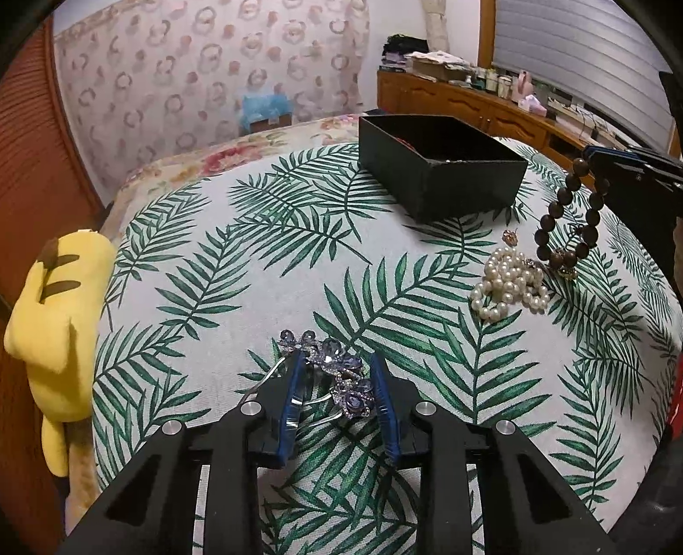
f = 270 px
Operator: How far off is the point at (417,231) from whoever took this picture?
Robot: The estimated depth of the point at (417,231) from the camera is 20.6 centimeters.
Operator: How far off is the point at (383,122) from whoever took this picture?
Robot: The estimated depth of the point at (383,122) from the camera is 25.3 centimeters.
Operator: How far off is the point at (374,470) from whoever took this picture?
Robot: The estimated depth of the point at (374,470) from the camera is 10.0 centimeters.
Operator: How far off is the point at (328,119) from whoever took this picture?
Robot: The estimated depth of the point at (328,119) from the camera is 127.7 centimeters.
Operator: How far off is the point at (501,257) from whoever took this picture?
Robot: The estimated depth of the point at (501,257) from the camera is 18.1 centimeters.
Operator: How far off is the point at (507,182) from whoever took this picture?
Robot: The estimated depth of the point at (507,182) from the camera is 20.5 centimeters.
